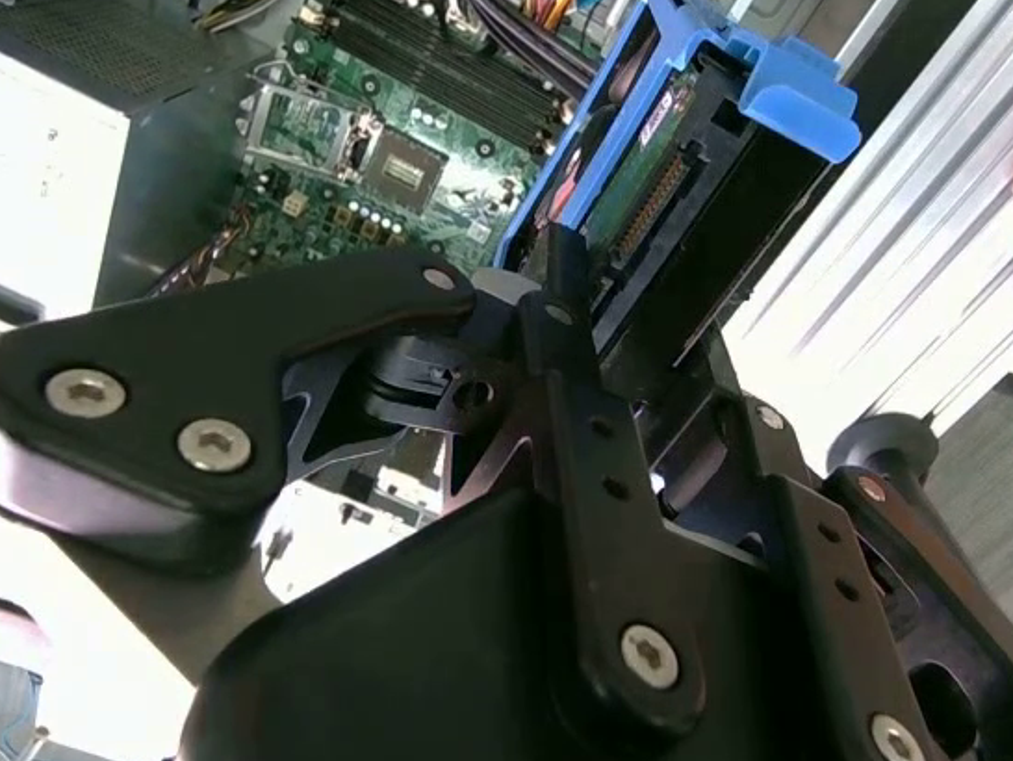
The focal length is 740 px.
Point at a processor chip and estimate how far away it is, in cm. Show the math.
Pixel: (403, 173)
Edges: (373, 156), (434, 186)
Size in pixels = √((434 − 373)² + (186 − 156)²) = 68 px
Physical size ≈ 4.1 cm
Distance = focal length × physical size ÷ size in pixels = 740 × 4.1 ÷ 68 = 44.6 cm
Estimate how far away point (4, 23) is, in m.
0.31
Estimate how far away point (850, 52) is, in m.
0.26
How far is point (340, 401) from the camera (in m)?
0.10
